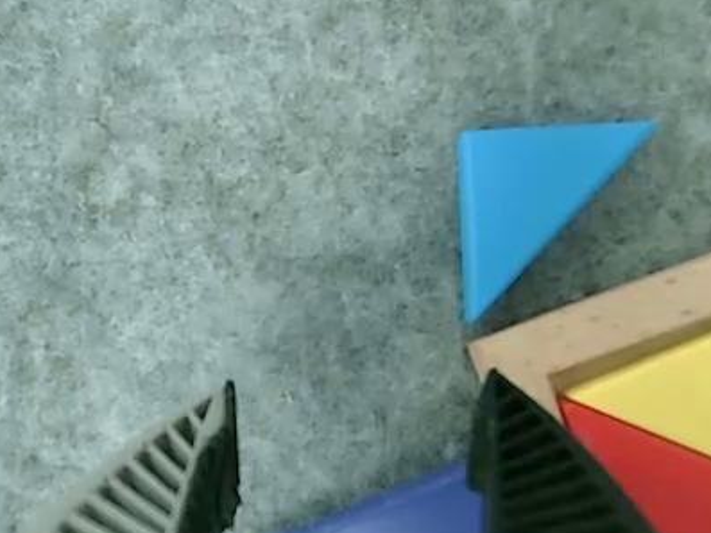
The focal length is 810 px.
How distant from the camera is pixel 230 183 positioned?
161mm

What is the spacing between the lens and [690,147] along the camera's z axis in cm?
15.9

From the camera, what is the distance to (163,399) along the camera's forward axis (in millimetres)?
158

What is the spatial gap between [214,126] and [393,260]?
0.045 metres

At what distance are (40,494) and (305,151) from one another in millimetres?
86

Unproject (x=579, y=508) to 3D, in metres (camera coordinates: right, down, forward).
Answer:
(0.026, 0.029, 0.096)

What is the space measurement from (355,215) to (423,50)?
35 mm

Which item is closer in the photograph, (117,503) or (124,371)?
(117,503)

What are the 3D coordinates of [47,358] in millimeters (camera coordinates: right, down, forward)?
(-62, 18, 159)

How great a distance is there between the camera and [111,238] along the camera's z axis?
6.35 inches

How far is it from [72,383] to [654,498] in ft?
0.361

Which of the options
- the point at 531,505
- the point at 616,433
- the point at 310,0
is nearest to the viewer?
the point at 531,505

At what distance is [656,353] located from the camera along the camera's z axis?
0.142 meters

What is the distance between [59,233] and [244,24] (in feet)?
0.184

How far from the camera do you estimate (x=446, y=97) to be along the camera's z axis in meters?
0.161

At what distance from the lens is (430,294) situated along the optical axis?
0.517 feet

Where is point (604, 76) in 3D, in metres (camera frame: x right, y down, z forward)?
(0.048, -0.036, 0.160)

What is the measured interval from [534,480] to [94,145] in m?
0.110

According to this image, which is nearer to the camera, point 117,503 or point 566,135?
point 117,503

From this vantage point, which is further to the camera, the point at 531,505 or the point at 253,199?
the point at 253,199

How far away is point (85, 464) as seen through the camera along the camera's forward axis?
0.157 meters

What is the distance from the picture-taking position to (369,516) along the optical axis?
0.471ft

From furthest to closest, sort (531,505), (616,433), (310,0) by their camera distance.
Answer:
(310,0) → (616,433) → (531,505)
